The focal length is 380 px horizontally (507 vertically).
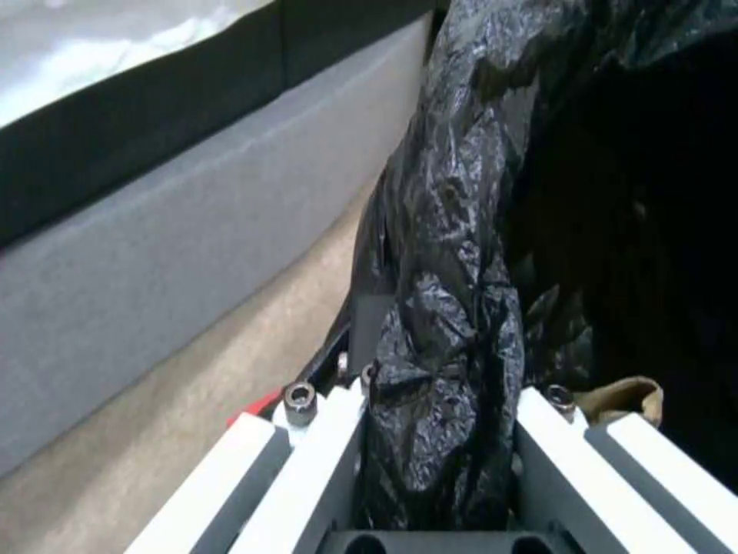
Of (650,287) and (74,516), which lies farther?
(74,516)

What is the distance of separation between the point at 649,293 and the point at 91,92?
1.273ft

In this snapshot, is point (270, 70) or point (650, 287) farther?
point (270, 70)

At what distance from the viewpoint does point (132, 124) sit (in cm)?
31.7

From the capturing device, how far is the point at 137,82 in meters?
0.303

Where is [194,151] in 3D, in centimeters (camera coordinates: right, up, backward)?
(-18.1, 9.9, -38.4)

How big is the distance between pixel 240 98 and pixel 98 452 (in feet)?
1.035

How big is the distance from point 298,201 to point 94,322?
263mm

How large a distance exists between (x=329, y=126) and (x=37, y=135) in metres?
0.338

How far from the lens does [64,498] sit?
359mm

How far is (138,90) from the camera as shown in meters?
0.308

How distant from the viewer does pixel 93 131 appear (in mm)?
292

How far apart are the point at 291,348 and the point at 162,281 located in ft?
0.528

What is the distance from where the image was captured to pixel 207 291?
0.456 m

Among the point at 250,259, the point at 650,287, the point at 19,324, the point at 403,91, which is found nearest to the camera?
the point at 650,287

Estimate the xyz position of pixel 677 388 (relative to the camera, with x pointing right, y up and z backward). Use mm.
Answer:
(174, -46, -210)

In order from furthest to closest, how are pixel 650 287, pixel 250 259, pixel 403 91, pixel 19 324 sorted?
pixel 403 91 > pixel 250 259 > pixel 19 324 > pixel 650 287

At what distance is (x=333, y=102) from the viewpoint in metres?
0.527

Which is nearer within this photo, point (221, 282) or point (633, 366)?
point (633, 366)

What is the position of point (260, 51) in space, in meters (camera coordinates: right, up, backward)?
(-0.119, 0.186, -0.406)

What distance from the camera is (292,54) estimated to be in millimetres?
454

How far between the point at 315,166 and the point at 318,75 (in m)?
0.092

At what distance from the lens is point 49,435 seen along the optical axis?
1.228 feet
